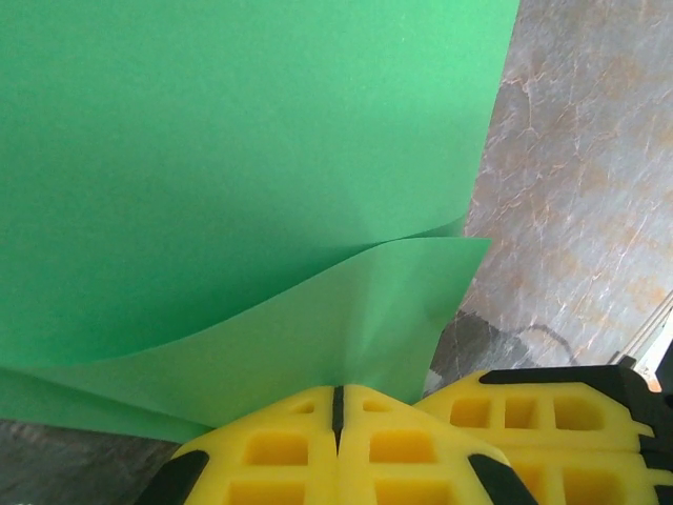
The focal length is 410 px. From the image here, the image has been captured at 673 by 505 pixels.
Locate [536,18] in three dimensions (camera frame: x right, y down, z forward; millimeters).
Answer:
(48, -54, 95)

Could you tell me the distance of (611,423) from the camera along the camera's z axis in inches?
3.58

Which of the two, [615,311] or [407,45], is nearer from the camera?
[407,45]

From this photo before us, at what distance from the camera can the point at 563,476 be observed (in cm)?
8.5

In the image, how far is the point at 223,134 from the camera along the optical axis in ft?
0.17

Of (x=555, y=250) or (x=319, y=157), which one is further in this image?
(x=555, y=250)

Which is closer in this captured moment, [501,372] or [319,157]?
[319,157]

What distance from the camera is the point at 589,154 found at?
0.15 m

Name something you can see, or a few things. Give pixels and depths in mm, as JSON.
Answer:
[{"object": "sheet", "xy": [231, 158], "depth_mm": 55}]

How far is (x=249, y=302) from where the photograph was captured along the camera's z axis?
0.217ft

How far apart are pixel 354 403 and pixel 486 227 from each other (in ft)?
0.21

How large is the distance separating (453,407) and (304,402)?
0.05 metres

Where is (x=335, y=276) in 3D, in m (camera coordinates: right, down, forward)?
(0.001, 0.004, 0.078)

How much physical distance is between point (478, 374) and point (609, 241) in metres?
0.14

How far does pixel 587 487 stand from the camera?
3.32 inches

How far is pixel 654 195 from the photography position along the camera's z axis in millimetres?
246

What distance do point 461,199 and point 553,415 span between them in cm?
5.6

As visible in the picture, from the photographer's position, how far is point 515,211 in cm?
12.5
